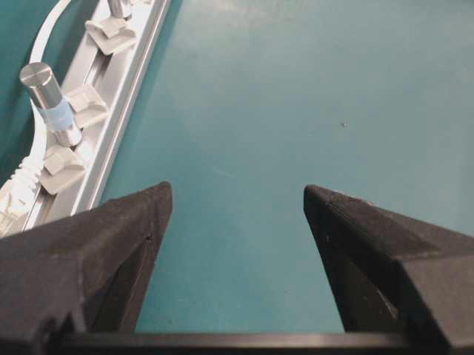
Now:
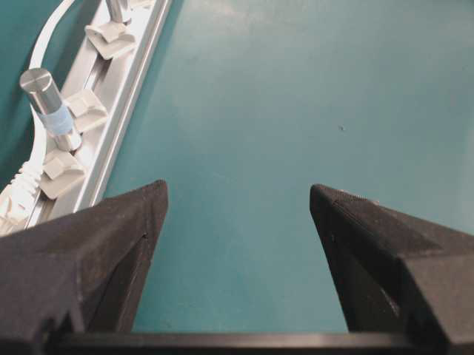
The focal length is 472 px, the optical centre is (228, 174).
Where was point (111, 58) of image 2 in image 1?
[111, 54]
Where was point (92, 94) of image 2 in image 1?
[92, 89]
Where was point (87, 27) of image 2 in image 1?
[87, 22]
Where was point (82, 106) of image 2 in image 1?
[82, 101]
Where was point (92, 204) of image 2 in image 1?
[92, 200]
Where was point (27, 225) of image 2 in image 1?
[26, 221]
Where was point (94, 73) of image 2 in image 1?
[94, 68]
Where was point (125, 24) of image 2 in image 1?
[125, 19]
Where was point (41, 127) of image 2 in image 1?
[41, 122]
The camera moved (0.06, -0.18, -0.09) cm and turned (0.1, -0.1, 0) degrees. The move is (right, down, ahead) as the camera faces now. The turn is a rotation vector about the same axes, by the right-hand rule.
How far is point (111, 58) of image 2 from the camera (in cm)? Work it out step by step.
Same point in image 1: (111, 54)
Lens distortion: small
Without the rotation = (111, 54) rotated by (-0.1, 0.1, 0) degrees = (112, 55)
Shift in y = 55 - 58 = -3 px, too small to triangulate
Estimated depth ≈ 24.6 cm
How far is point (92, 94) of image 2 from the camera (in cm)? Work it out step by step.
Same point in image 1: (92, 89)
Lens distortion: small
Without the rotation = (92, 89) rotated by (-0.1, 0.1, 0) degrees = (93, 90)
Shift in y = 90 - 94 = -4 px, too small to triangulate
Estimated depth ≈ 22.6 cm
